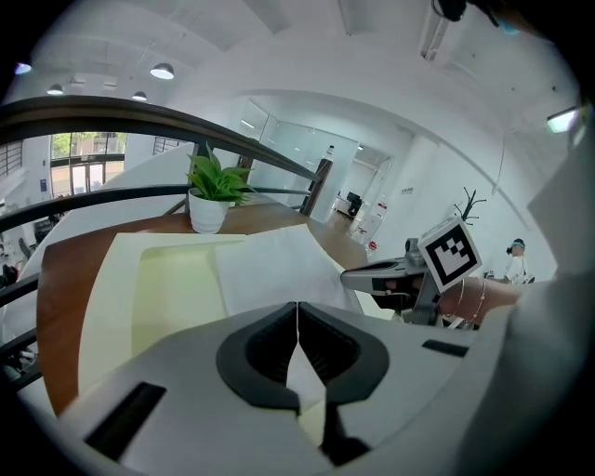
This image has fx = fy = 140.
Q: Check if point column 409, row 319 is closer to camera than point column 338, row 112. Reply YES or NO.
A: YES
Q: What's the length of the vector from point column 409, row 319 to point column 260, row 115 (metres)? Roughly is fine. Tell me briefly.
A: About 4.7 meters.
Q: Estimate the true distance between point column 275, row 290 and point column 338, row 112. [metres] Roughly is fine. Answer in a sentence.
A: I get 4.1 meters.
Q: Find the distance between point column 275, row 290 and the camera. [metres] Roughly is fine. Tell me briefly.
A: Approximately 0.2 meters.
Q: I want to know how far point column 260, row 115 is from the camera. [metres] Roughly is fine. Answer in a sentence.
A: The camera is 3.1 meters from point column 260, row 115.
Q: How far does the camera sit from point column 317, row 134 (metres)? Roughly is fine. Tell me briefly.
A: Estimated at 3.2 meters.
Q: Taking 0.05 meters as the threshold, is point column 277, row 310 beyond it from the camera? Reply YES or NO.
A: YES
